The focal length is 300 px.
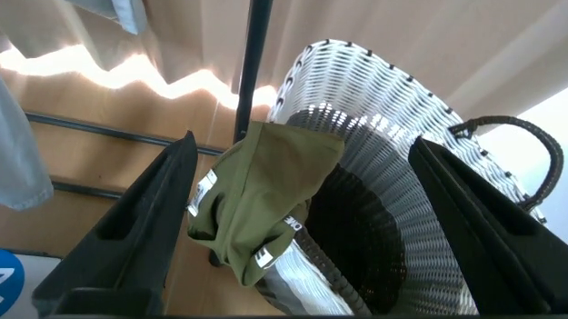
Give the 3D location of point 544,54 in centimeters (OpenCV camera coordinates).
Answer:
(57.8, -23.3, 64.0)

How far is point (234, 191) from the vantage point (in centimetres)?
27.2

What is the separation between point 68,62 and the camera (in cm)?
75.6

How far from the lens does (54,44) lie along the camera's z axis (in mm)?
703

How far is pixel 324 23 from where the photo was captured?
615 millimetres

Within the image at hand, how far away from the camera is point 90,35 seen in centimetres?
69.5

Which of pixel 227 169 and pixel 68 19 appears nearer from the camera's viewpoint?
pixel 227 169

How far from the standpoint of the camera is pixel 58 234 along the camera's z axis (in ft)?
2.055

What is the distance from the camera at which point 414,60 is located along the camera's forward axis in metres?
0.686

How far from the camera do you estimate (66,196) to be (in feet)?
2.154

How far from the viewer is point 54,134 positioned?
69.2cm

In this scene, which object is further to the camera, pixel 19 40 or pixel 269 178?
pixel 19 40

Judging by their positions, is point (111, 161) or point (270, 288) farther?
point (111, 161)

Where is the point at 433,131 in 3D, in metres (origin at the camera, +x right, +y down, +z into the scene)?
(0.241, -0.045, 0.468)

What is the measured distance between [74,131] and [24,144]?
29.3cm

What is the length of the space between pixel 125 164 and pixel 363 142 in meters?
0.555

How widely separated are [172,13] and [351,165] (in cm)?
51.4

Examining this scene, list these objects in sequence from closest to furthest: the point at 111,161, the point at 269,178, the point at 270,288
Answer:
the point at 269,178 < the point at 270,288 < the point at 111,161

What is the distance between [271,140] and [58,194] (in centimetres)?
62.4

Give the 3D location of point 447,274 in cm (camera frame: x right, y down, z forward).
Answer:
(28.8, 20.3, 50.9)

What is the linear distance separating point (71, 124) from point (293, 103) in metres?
0.586

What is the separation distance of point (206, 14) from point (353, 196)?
0.526 m

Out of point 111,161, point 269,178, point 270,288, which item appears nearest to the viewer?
point 269,178
